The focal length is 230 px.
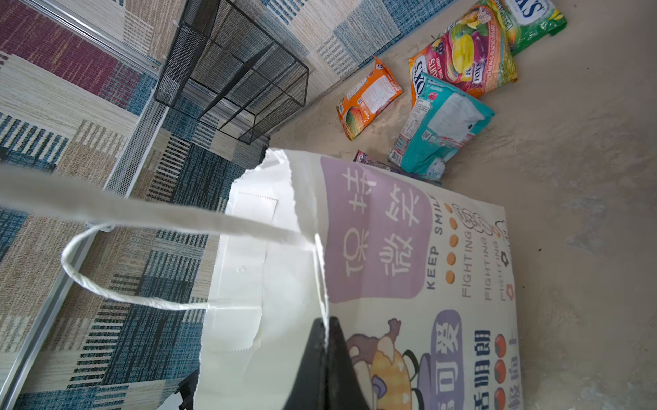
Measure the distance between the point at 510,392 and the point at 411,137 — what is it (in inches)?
12.21

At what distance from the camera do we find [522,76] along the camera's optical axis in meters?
0.324

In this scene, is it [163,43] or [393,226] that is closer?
[393,226]

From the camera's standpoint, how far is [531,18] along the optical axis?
31.4 centimetres

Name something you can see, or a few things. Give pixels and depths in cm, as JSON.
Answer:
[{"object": "teal packet", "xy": [441, 127], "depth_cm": 33.8}]

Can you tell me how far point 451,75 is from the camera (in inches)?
14.41

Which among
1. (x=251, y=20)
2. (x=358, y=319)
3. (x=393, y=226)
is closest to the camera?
(x=358, y=319)

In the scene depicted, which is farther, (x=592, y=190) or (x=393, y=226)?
(x=592, y=190)

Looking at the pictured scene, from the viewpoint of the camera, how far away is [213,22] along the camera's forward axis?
48.2 cm

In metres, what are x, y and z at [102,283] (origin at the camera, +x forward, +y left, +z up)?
(0.607, 0.586, -0.199)

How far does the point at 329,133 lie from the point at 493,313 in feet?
1.768

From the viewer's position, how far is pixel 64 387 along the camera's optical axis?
537mm

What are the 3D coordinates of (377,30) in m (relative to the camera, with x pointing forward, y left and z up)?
(0.568, -0.129, 0.396)

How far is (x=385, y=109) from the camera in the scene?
502 mm

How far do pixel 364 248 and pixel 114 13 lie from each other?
0.903 metres

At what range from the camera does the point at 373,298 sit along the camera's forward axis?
0.117 meters

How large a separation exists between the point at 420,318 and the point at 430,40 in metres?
0.530

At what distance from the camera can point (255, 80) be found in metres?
0.736
